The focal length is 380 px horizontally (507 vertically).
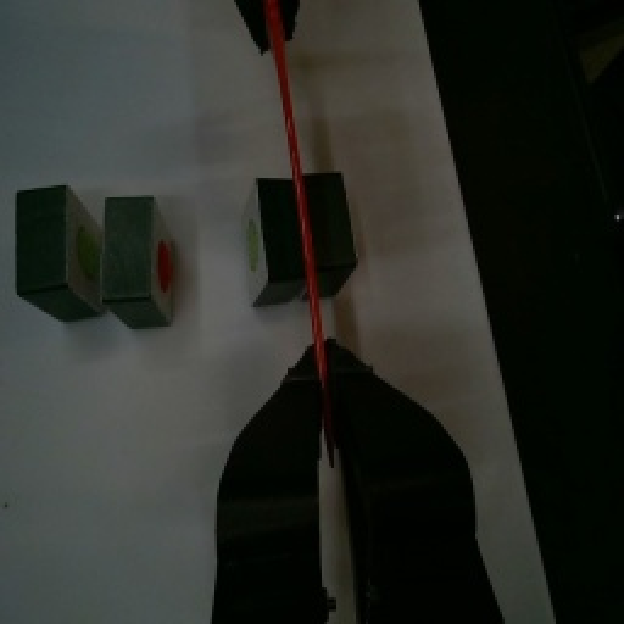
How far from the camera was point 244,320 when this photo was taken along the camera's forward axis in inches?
7.19

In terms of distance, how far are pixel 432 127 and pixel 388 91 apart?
0.096 feet

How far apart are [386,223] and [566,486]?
12.9cm

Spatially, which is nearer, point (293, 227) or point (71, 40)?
point (293, 227)

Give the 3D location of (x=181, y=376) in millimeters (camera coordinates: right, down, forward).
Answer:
(-62, 22, 176)

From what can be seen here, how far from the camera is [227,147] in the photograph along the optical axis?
0.654 ft

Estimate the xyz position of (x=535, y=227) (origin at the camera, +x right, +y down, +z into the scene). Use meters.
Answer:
(0.120, -0.035, 0.202)

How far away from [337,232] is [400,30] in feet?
0.417

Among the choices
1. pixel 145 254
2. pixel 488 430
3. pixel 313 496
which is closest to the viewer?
pixel 313 496

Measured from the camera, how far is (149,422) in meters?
0.171

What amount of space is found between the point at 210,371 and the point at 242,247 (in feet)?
0.160

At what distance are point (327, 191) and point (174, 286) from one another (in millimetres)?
83

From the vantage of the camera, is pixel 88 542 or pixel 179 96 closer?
pixel 88 542

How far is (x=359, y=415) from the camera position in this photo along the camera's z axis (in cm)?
9.3

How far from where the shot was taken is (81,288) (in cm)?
15.9

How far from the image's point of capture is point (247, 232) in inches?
7.04

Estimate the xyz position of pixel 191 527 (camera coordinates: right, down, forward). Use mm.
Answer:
(-54, 70, 164)

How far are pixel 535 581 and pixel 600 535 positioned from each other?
3.7 cm

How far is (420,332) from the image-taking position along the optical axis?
187mm

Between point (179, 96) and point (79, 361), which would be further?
point (179, 96)

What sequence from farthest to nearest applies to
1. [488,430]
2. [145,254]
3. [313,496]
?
[488,430]
[145,254]
[313,496]

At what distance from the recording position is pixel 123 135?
0.197m

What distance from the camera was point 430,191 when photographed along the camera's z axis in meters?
0.202
